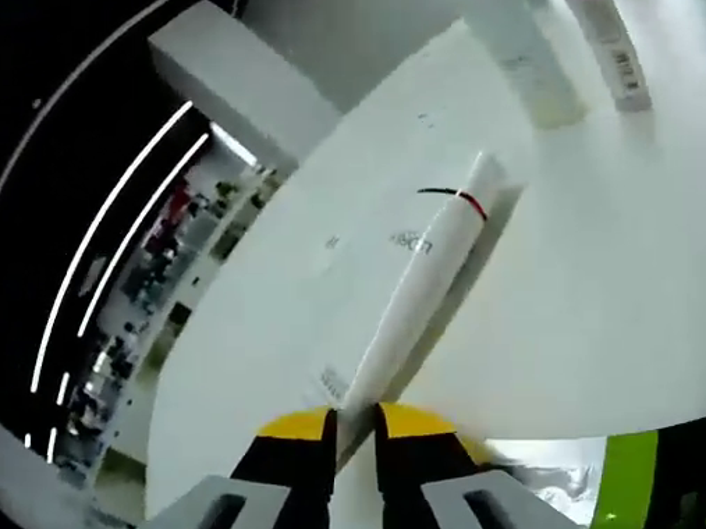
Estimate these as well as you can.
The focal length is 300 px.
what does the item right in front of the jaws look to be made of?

It looks like smooth, shiny plastic.

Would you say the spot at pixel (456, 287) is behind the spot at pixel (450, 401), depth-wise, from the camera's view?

yes

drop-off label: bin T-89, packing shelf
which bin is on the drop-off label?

T-89

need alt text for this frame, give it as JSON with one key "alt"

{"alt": "Wrist camera view of a black and yellow gripper at a white tube-shaped item on a white table, with a dark ceiling and strip lights off to the left"}

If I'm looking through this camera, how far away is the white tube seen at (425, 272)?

125 mm

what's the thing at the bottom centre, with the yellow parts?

the gripper's jaws

